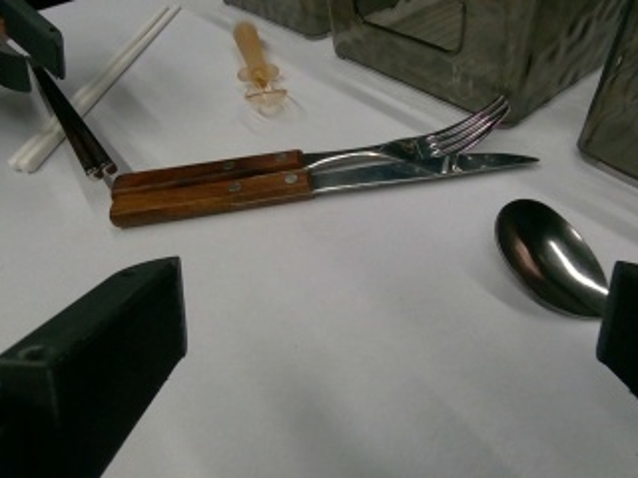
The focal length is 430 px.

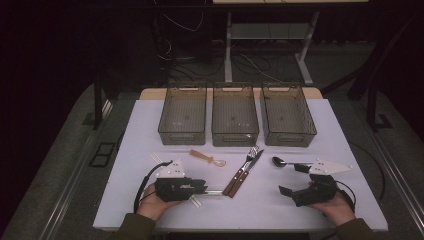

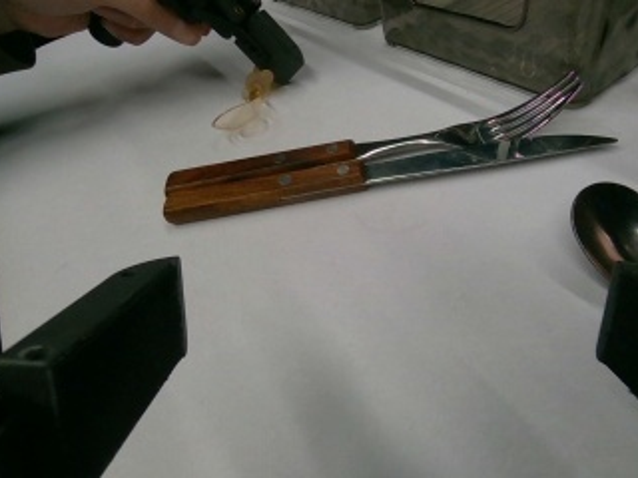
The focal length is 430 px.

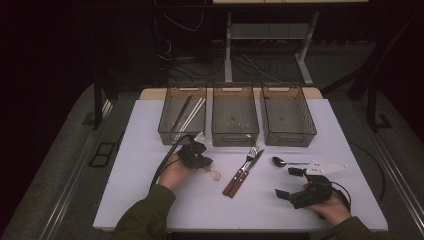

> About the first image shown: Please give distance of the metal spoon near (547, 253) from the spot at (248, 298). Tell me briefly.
Just about 114 mm.
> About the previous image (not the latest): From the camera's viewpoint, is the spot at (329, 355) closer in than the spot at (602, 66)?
Yep.
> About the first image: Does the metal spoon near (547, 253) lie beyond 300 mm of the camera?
Nope.
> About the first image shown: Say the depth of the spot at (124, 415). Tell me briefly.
I'd estimate 69 mm.
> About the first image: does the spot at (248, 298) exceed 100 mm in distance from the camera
Yep.
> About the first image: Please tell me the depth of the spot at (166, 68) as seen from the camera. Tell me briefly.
Roughly 332 mm.
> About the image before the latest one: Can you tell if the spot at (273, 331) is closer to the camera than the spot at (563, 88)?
Yep.
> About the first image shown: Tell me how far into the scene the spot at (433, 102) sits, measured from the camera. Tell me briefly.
Roughly 249 mm from the viewpoint.
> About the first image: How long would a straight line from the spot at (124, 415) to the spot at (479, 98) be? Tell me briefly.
Just about 221 mm.
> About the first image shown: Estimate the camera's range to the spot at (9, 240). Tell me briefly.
225 mm.
